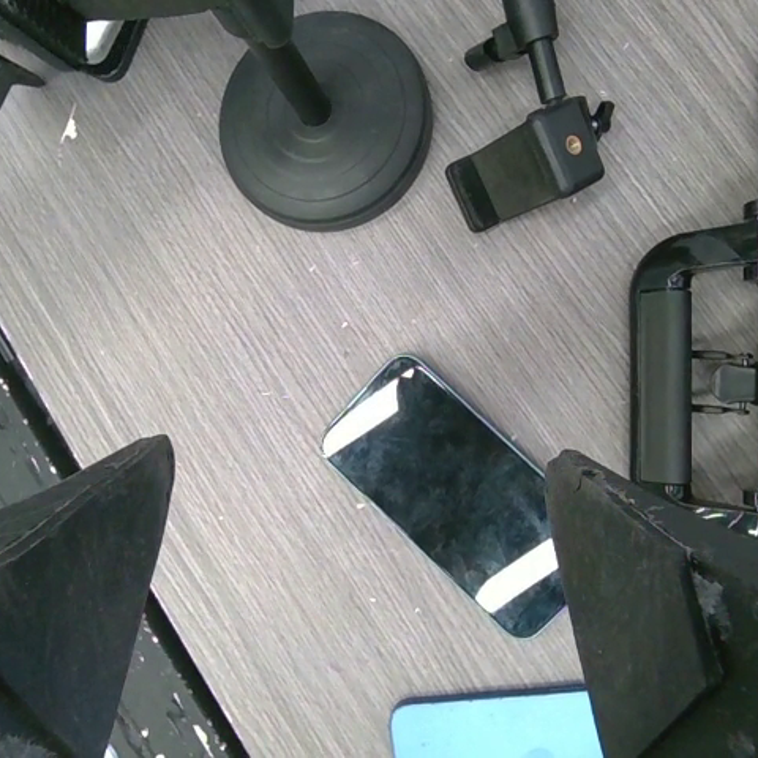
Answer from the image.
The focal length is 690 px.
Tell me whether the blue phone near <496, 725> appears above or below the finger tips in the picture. below
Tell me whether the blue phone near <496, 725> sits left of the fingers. no
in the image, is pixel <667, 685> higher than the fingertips no
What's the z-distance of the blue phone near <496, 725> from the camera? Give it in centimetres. 34.2
